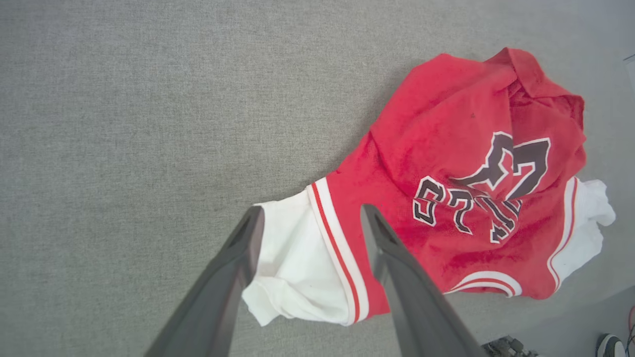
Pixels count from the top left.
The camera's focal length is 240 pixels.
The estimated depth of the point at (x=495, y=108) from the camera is 20.7 cm.
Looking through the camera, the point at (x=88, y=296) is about 16.8 cm away.
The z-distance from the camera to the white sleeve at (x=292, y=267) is 18.8 cm.
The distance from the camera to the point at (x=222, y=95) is 20.4 cm.
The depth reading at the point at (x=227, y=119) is 20.2 cm.
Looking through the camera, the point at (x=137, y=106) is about 18.8 cm away.
